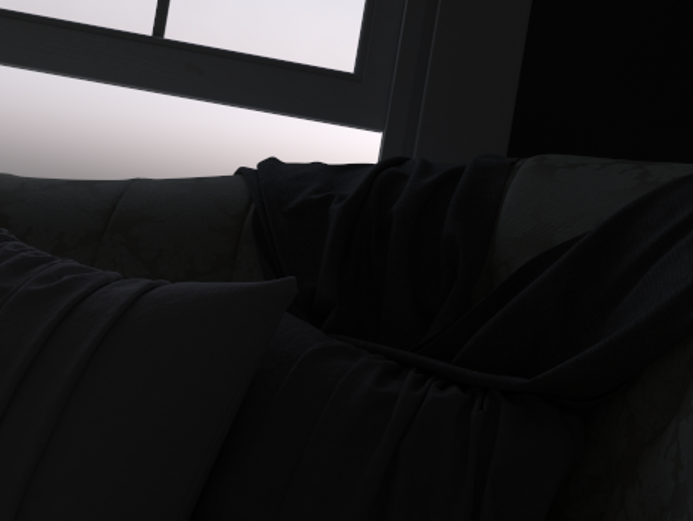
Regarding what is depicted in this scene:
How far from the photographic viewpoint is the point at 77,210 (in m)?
2.08

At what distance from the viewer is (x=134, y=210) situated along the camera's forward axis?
208cm

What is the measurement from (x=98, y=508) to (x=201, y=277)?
1.64 ft

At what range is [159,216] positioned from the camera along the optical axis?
207cm

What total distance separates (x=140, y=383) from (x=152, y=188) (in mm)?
576

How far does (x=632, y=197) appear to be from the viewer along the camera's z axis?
1.79m

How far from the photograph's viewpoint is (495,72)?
258 centimetres

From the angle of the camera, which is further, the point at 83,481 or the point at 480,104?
the point at 480,104

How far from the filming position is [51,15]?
2656mm

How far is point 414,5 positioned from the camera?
261 cm

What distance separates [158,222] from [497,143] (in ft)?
2.64

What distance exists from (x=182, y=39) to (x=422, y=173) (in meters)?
0.83

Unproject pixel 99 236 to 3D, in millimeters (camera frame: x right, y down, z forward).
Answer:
(-370, -36, 2045)

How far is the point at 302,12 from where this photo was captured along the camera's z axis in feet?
8.79

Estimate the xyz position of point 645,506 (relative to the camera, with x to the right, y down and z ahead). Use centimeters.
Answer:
(34, 28, 147)

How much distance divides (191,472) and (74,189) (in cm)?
66

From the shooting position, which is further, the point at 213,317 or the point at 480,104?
the point at 480,104

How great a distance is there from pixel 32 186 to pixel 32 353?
0.54 meters

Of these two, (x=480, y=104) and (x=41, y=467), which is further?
(x=480, y=104)

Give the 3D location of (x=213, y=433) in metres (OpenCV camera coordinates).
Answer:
(-0.16, 0.21, 1.66)

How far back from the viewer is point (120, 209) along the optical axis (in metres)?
2.08
